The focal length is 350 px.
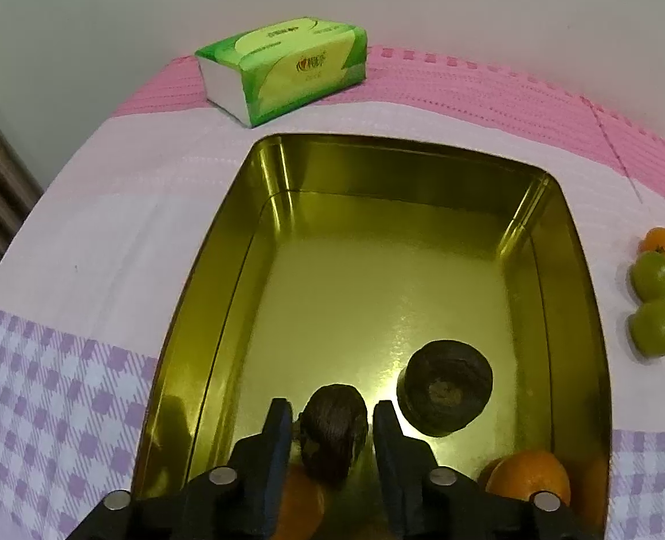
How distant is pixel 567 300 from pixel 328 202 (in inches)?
5.89

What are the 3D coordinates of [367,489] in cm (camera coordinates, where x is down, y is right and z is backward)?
(9.3, 1.6, -12.9)

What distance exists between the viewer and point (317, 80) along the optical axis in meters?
0.283

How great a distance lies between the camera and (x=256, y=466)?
0.256 feet

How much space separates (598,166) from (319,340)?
11.98 inches

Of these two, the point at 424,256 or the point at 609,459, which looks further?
the point at 424,256

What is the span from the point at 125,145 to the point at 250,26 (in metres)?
0.234

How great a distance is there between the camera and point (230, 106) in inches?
11.21

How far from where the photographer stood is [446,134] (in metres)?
0.266

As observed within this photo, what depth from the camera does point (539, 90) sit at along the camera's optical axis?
1.057ft

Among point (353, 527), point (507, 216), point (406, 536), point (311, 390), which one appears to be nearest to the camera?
point (406, 536)

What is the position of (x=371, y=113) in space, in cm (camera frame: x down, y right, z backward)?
(-13.6, 3.3, -28.2)

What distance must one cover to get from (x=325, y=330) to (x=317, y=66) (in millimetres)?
231

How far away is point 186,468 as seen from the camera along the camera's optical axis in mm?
129

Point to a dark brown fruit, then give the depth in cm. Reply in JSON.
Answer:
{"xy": [332, 436], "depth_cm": 11.1}

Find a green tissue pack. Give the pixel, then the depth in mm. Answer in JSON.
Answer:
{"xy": [282, 70], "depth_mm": 253}

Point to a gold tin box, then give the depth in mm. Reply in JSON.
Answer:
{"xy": [237, 296], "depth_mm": 182}

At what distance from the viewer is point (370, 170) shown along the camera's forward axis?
0.667 ft

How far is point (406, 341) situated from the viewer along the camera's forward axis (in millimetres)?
168

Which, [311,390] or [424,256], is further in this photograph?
[424,256]
